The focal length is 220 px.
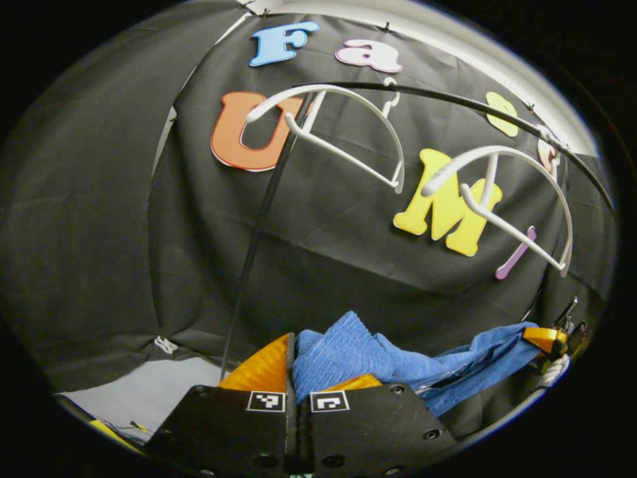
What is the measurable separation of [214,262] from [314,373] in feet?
2.114

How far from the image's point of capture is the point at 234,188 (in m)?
0.553

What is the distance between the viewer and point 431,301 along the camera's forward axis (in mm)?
625

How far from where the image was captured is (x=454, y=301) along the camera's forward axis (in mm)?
616

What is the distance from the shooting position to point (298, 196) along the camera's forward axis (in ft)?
1.842

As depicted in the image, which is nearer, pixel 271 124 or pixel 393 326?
pixel 271 124

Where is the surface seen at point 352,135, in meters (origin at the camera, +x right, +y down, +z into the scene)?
(0.097, -0.318, 0.511)

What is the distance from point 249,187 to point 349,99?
413 mm

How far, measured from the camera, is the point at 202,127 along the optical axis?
475mm

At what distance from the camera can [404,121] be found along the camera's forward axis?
1.604 ft

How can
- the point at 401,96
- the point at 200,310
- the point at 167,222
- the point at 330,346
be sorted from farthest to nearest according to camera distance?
1. the point at 200,310
2. the point at 167,222
3. the point at 401,96
4. the point at 330,346

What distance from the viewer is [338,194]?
1.841ft

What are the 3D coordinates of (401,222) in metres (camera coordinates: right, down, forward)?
(0.236, -0.055, 0.565)

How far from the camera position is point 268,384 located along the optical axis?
7.6 cm

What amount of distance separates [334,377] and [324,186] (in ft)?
1.730

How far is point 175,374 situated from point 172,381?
4.9 cm

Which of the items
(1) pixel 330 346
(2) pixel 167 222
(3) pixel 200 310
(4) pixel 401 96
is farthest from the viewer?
(3) pixel 200 310

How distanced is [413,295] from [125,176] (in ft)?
3.187

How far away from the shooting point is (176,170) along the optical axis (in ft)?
1.694

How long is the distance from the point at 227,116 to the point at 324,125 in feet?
0.916

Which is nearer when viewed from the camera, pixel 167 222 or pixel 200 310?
pixel 167 222

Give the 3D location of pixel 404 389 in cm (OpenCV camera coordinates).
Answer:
(4.0, 7.3, 6.4)

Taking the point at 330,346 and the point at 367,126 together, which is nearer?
the point at 330,346
